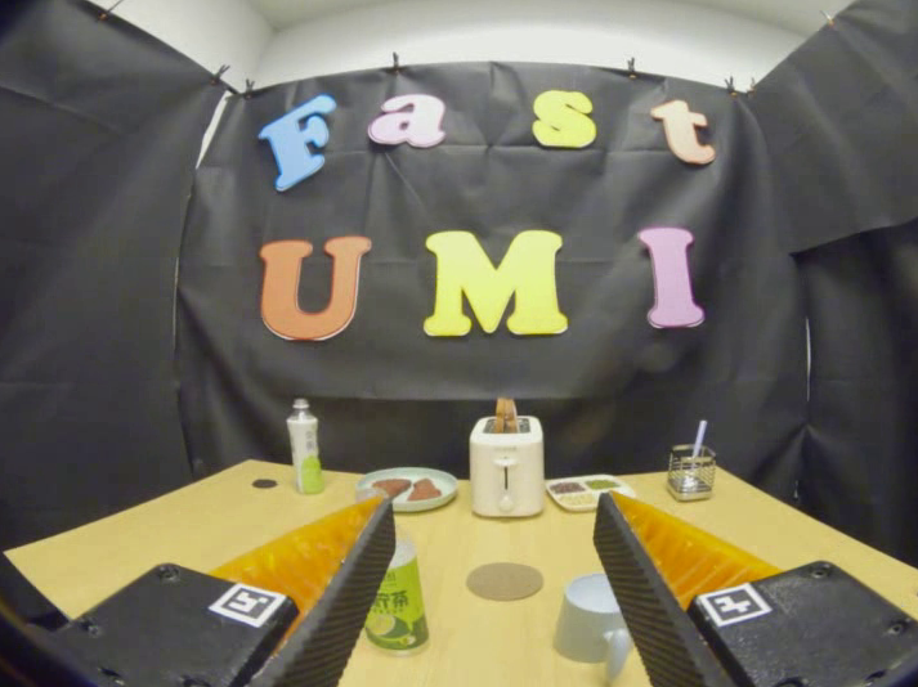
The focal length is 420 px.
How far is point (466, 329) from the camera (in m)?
0.95
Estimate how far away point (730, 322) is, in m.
0.97
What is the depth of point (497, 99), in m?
1.02
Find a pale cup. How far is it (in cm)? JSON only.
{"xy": [595, 627], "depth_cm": 24.7}
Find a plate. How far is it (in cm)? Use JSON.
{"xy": [402, 499], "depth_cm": 65.1}
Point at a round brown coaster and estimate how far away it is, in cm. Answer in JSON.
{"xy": [505, 582], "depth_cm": 41.4}
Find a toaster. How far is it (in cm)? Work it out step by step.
Position in the image: (507, 466)
Endpoints: (470, 468), (542, 465)
Size in pixels = sqrt((542 - 470)^2 + (468 - 465)^2) = 72 px
Physical size ≈ 11.6 cm
Distance from the camera = focal length * physical size / size in pixels = 420 * 11.6 / 72 = 67.7 cm
